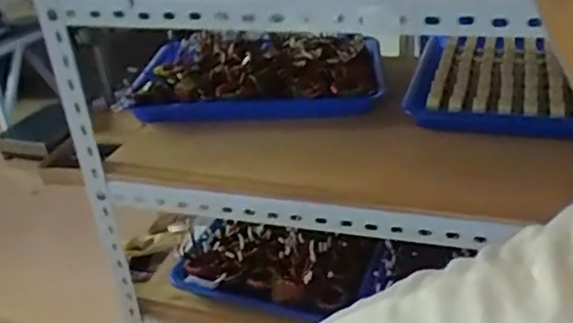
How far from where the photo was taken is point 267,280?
0.723m

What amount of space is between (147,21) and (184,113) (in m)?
0.201

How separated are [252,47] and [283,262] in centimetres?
29.1

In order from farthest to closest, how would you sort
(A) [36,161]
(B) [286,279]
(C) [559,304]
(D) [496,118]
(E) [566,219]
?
(A) [36,161], (B) [286,279], (D) [496,118], (E) [566,219], (C) [559,304]

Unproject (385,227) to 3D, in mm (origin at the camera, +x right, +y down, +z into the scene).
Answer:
(94, 63, 556)

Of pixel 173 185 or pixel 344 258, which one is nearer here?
pixel 173 185

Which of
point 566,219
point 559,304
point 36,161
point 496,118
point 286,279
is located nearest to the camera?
point 559,304

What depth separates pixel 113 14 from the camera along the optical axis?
1.745 ft

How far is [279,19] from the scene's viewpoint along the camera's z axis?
497 millimetres

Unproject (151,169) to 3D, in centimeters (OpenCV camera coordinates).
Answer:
(-14.6, 0.9, 63.1)

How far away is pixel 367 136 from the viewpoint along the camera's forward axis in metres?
0.656

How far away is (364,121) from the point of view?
0.688m

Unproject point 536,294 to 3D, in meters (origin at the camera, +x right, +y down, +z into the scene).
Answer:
(0.084, 0.045, 0.195)

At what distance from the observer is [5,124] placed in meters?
2.642

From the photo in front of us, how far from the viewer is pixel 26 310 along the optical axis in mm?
1723

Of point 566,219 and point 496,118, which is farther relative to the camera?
point 496,118

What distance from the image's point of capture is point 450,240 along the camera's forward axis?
54.1 centimetres

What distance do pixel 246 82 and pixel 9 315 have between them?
134.0cm

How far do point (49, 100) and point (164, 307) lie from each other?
6.875ft

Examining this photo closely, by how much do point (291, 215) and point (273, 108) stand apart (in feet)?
0.606

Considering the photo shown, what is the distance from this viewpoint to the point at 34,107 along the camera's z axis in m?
2.597

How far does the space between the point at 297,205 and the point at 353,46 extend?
0.804 feet

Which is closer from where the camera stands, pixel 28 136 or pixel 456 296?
pixel 456 296
